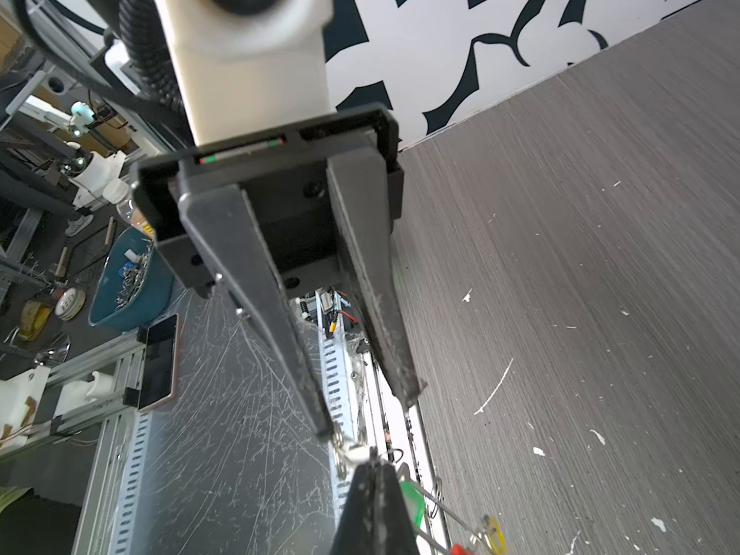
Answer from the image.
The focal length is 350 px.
### Next: pixel (278, 278) or pixel (225, 543), which is closer to the camera?
pixel (278, 278)

### What distance separates pixel (685, 68) from the camera in centimetres?
about 50.5 cm

### hey which is further back, pixel (273, 325) or pixel (374, 496)
pixel (273, 325)

### From the camera's point of view, is pixel (588, 528) or pixel (78, 138) farther away?
pixel (78, 138)

### Any idea how far pixel (78, 138) is from pixel (374, 496) in centimetres?
about 136.0 cm

### What's the as-the-crow-flies distance from pixel (278, 278) to pixel (273, 325) in centimetres?
about 1.5 cm

